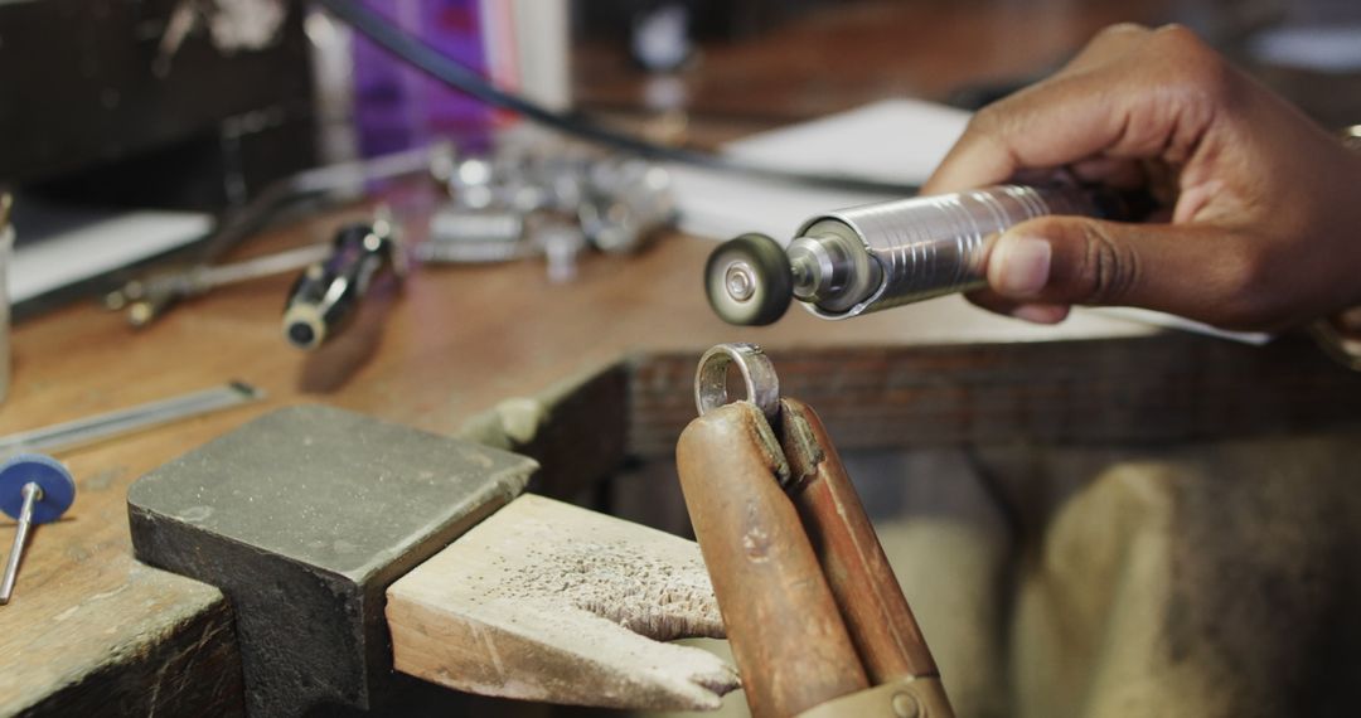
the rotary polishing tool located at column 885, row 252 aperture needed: 1 inch.
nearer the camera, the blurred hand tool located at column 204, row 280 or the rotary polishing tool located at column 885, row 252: The rotary polishing tool.
